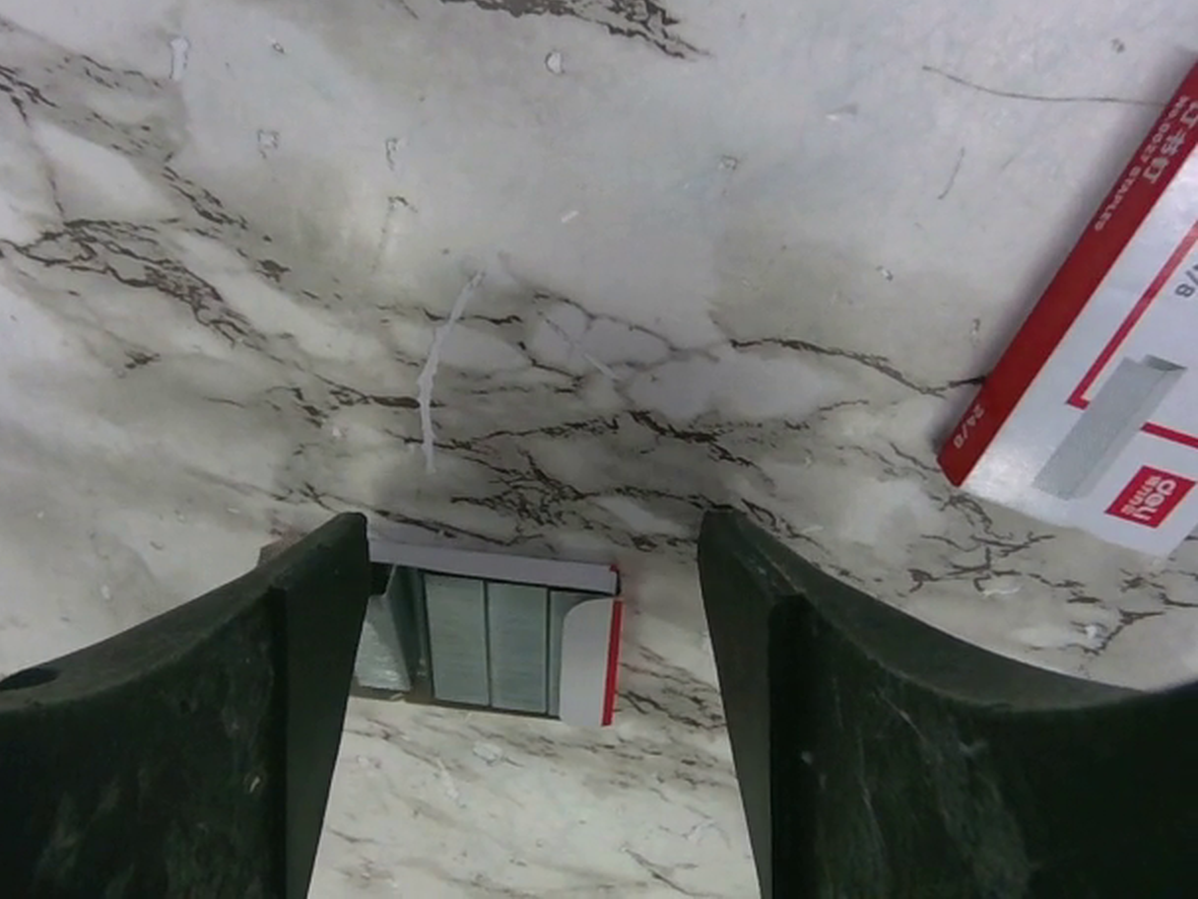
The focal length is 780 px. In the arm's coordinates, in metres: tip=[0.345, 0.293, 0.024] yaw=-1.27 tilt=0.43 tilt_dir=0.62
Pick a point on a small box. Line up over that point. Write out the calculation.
Small box: pixel (1076, 434)
Spot straight below the gripper: (539, 510)
Gap right in the picture ≈ 0.088 m
Gap up in the picture ≈ 0.028 m
Picture right, in the arm's axes = (cos(yaw), sin(yaw)) = (cos(-1.27), sin(-1.27)) = (0.296, -0.955)
Picture up, in the arm's axes = (-sin(yaw), cos(yaw)) = (0.955, 0.296)
Move = gap right * picture right + gap up * picture up = 0.088 * (0.296, -0.955) + 0.028 * (0.955, 0.296) = (0.053, -0.076) m
Target = tip + move = (0.345, 0.293) + (0.053, -0.076) = (0.398, 0.217) m
Distance to move = sqrt(0.053^2 + (-0.076)^2) = 0.093 m
Already lined up (within 0.02 m)? 0.093 >= 0.02, so no
